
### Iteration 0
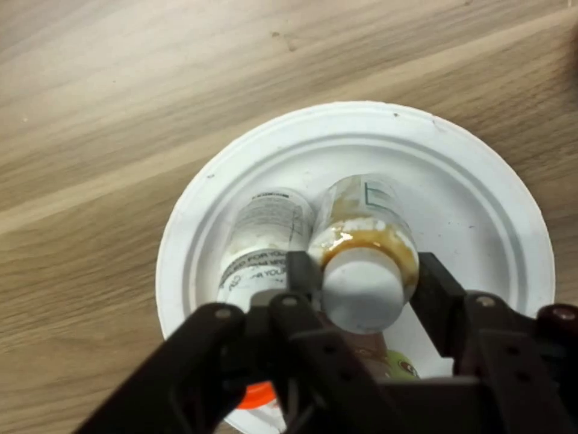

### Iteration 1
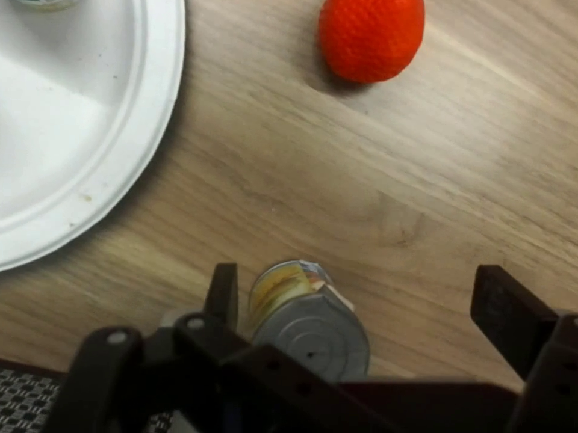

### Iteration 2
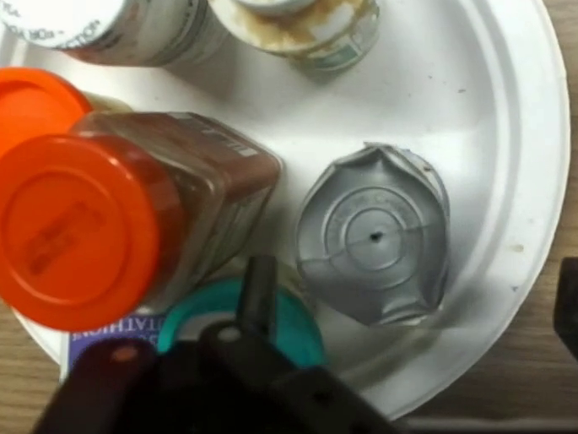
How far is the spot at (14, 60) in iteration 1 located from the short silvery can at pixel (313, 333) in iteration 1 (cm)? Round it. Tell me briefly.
About 18 centimeters apart.
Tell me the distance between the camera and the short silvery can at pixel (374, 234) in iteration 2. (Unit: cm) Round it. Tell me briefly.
Estimated at 16 centimeters.
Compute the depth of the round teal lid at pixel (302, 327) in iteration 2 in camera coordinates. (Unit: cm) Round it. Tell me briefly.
18 centimeters or so.
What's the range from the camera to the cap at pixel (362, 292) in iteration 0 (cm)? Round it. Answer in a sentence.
The cap at pixel (362, 292) in iteration 0 sits about 15 centimeters away.
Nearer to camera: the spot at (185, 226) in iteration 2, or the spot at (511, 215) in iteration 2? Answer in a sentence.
It looks like the spot at (185, 226) in iteration 2 is nearer.
